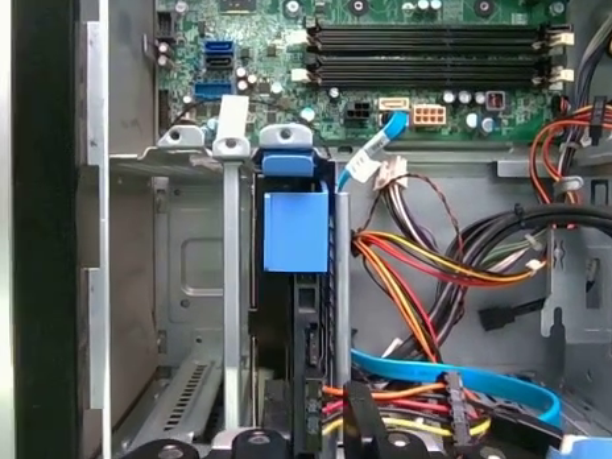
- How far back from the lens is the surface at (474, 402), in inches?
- 7.3 inches
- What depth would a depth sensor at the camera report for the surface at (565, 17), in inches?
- 12.5 inches
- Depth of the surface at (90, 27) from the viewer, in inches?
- 6.3 inches
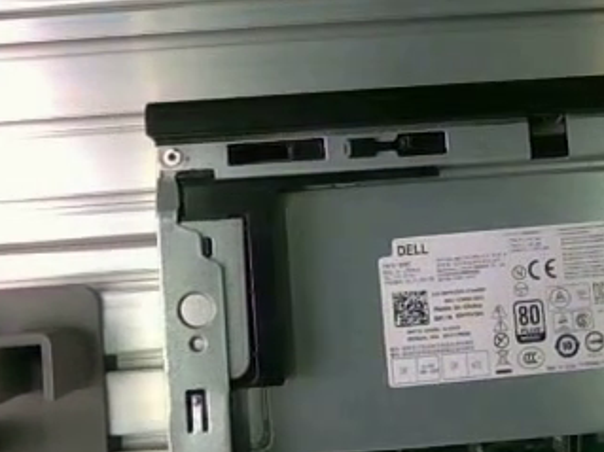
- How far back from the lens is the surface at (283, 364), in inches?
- 8.2 inches
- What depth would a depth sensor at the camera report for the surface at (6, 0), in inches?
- 15.1 inches
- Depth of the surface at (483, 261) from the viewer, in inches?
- 8.5 inches
